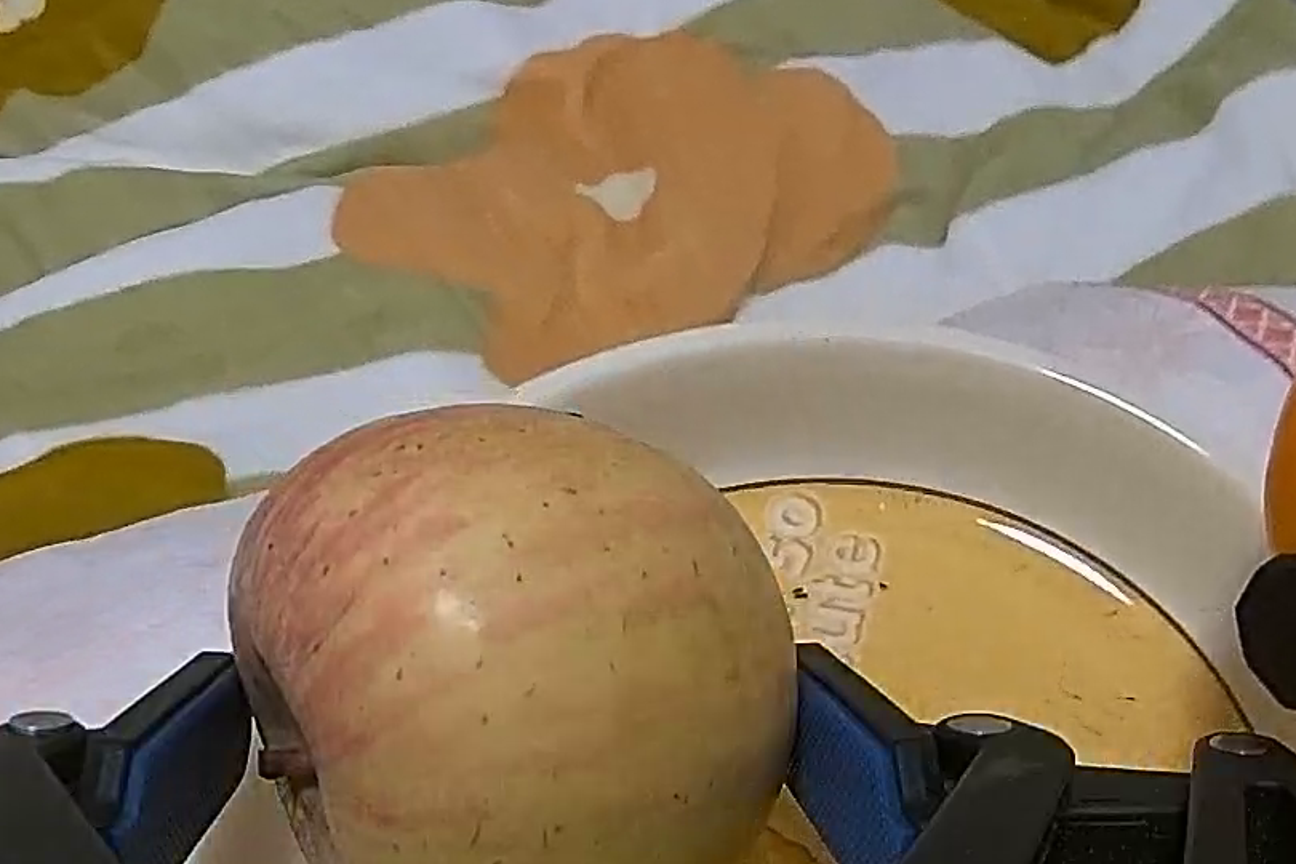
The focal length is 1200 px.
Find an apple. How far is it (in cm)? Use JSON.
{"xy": [509, 644], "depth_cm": 11.0}
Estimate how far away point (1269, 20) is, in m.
0.542
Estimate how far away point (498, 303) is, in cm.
55.1
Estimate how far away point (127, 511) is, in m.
0.496
